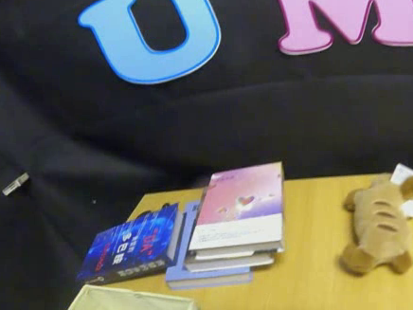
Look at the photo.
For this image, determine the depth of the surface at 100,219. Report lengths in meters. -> 1.055
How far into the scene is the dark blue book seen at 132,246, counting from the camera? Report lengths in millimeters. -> 620
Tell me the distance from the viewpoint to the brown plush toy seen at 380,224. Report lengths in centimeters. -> 43.0
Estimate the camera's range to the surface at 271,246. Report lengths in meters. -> 0.456
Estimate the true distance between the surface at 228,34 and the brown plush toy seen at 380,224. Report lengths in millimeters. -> 533
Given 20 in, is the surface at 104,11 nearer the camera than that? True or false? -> False.
